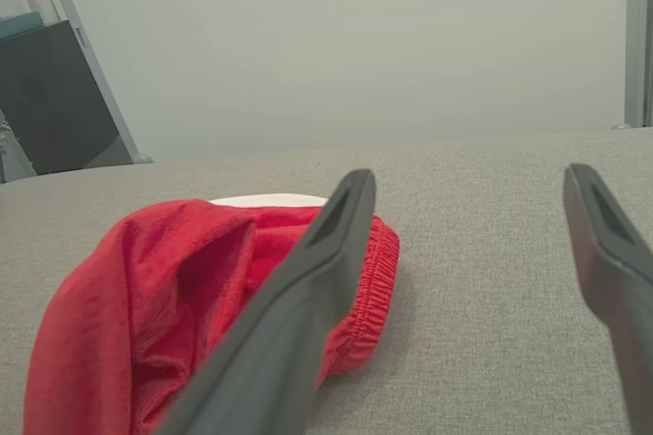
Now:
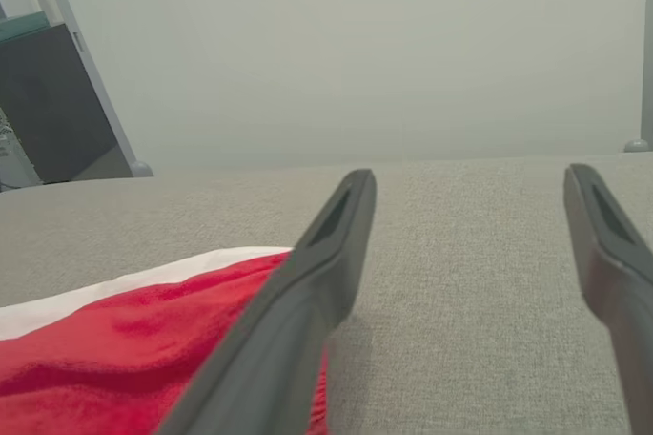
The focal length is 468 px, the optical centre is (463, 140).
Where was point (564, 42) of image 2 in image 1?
[551, 29]
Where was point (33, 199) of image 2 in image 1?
[49, 184]
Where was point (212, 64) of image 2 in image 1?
[212, 56]
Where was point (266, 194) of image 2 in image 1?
[274, 170]
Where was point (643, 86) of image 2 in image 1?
[626, 70]
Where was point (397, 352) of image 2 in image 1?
[406, 290]
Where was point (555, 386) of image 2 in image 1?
[544, 310]
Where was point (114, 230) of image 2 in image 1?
[133, 206]
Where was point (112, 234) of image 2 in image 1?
[132, 209]
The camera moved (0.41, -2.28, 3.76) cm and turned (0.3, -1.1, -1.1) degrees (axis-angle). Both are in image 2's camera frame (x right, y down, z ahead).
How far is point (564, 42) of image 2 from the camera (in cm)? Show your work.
In image 1: (551, 29)
Lens distortion: small
Without the rotation = (551, 29) rotated by (-0.3, 1.1, 1.1) degrees = (562, 33)
Parallax in y = 33 - 42 = -9 px, too small to triangulate
Estimated depth ~ 72.6 cm
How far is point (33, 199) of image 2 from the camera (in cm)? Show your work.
In image 1: (49, 184)
Lens distortion: too large to triangulate
Estimated depth ~ 54.6 cm
